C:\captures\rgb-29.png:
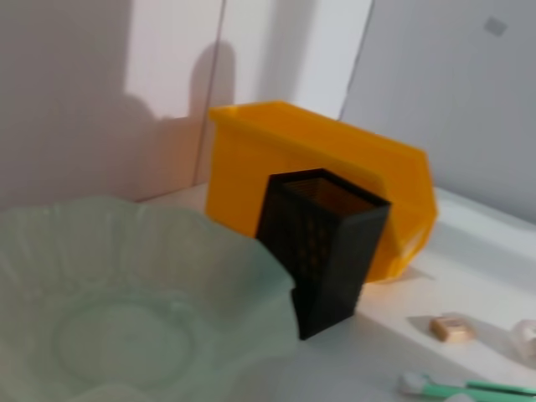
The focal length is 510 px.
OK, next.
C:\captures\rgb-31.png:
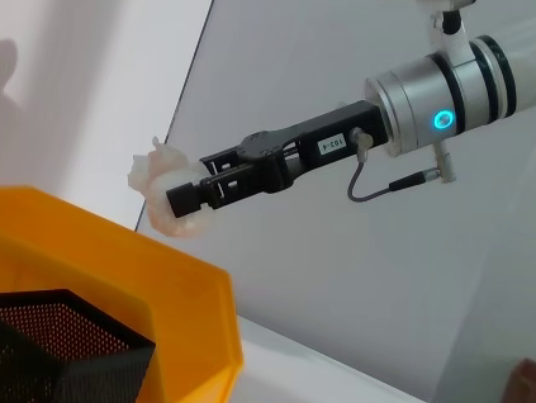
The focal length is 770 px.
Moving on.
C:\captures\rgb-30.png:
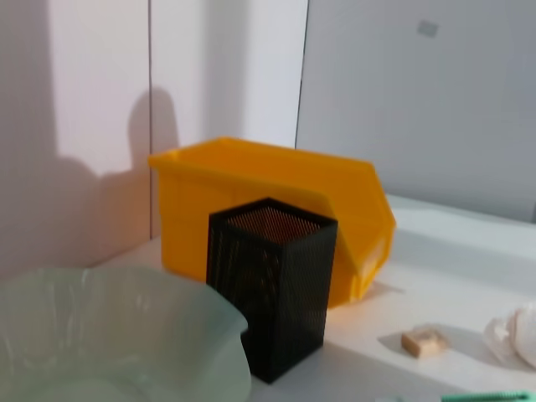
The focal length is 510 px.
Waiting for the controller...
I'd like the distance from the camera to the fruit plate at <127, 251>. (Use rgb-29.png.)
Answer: around 40.4 centimetres
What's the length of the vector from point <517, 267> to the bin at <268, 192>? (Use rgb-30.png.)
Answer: around 35.5 centimetres
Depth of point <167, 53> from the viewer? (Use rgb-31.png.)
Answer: around 86.2 centimetres
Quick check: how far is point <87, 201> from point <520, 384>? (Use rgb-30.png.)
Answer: around 41.2 centimetres
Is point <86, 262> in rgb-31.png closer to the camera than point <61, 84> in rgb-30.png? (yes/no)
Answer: no
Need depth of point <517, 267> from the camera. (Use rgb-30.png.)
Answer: around 61.1 centimetres
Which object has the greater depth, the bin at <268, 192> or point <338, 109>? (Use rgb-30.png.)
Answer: point <338, 109>
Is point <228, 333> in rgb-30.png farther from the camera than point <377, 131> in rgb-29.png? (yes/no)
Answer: no
